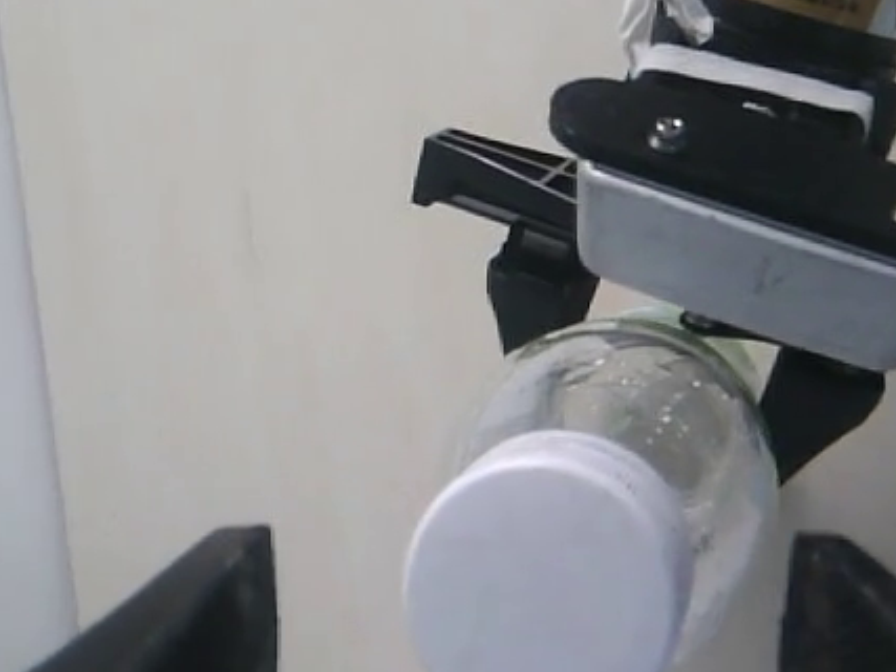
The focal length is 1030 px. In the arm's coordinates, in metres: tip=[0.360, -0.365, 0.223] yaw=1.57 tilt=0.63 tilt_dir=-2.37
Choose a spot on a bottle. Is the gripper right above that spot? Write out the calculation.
Bottle: at (670, 410)
Spot straight below the gripper: (605, 584)
Offset right in the image ≈ -0.008 m, after correcting for the viewing angle (in raw pixels, the point is right of the landing spot)
Offset up in the image ≈ 0.023 m
Image right, in the arm's axes = (cos(yaw), sin(yaw)) = (cos(1.57), sin(1.57)) = (0.001, 1.000)
Image up, in the arm's axes = (-sin(yaw), cos(yaw)) = (-1.000, 0.001)
Move = offset right × image right + offset up × image up = -0.008 × (0.001, 1.000) + 0.023 × (-1.000, 0.001) = (-0.023, -0.008) m
New position = tip + move = (0.360, -0.365) + (-0.023, -0.008) = (0.337, -0.373) m
Length of the move = √((-0.023)² + (-0.008)²) = 0.024 m
Lined up (within 0.02 m)? 0.024 ≥ 0.02, so no
